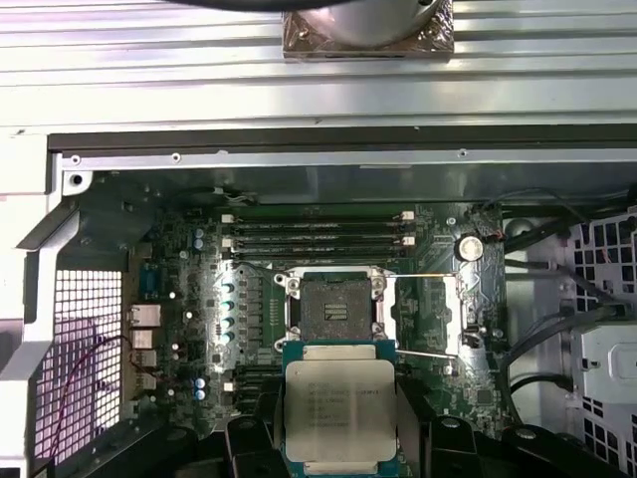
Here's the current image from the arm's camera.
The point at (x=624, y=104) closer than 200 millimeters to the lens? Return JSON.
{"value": false}
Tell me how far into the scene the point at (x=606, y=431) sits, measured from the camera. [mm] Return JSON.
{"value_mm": 301}
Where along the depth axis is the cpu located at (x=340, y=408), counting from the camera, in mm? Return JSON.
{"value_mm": 152}
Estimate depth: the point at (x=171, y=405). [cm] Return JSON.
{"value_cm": 32.7}
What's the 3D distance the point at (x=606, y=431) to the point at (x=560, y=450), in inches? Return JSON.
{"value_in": 10.8}
